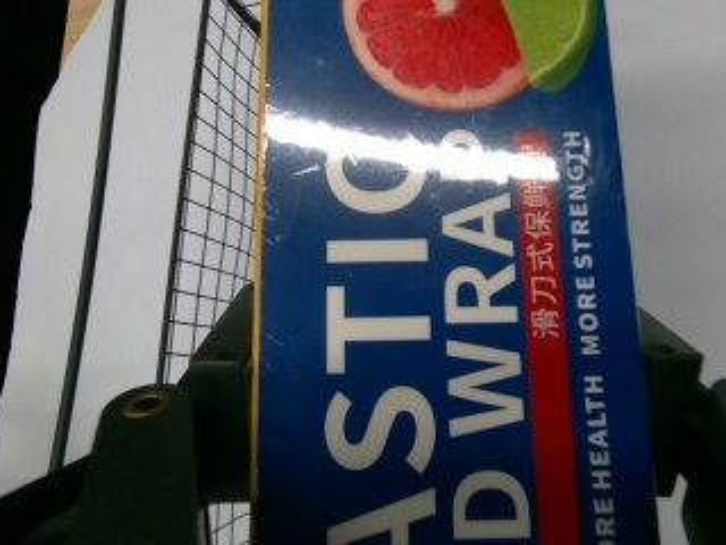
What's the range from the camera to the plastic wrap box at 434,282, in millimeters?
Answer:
58 millimeters.
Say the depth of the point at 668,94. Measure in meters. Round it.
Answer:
0.21 meters.
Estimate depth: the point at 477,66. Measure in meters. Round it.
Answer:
0.06 meters.
